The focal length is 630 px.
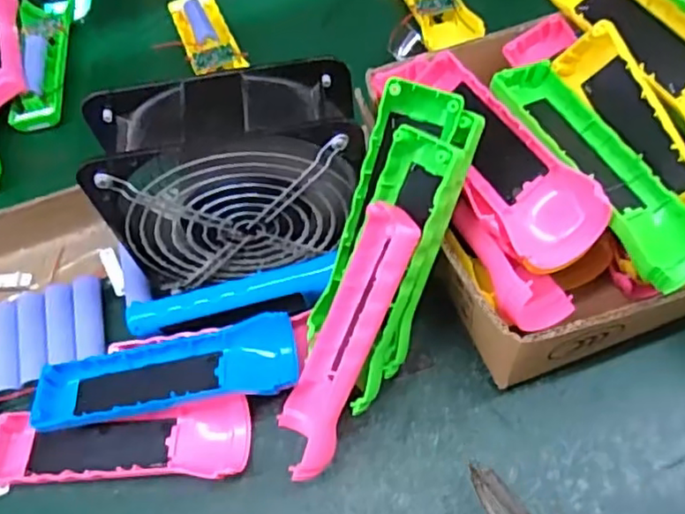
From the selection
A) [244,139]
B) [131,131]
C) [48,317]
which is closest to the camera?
[244,139]

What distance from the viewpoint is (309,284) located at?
0.402 m

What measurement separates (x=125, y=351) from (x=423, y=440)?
7.58 inches

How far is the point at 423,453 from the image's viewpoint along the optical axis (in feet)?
1.232

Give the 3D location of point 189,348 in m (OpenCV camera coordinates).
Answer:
(-0.096, 0.057, 0.396)

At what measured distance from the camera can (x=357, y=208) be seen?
0.345 m

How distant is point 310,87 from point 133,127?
0.331 feet

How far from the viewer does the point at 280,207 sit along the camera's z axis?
1.181ft

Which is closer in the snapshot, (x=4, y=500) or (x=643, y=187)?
(x=643, y=187)

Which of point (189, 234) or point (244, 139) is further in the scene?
point (189, 234)

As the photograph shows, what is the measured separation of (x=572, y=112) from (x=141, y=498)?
348mm

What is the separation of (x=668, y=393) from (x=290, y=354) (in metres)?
0.236

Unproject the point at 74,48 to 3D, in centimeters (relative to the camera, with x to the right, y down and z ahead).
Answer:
(-26.3, -20.6, 63.2)

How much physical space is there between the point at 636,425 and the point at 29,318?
402 millimetres

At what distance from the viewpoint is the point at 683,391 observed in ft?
1.238

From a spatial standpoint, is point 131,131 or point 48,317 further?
point 48,317

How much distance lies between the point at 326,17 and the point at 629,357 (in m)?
0.442

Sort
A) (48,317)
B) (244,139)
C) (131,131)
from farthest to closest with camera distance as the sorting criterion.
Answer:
(48,317) > (131,131) > (244,139)

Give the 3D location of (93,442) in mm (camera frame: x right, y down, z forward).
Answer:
(-153, 114, 391)

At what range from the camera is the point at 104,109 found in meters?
0.349

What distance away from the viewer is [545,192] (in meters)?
0.344

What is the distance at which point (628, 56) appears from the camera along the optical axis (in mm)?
351

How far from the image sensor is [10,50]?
55.5 centimetres
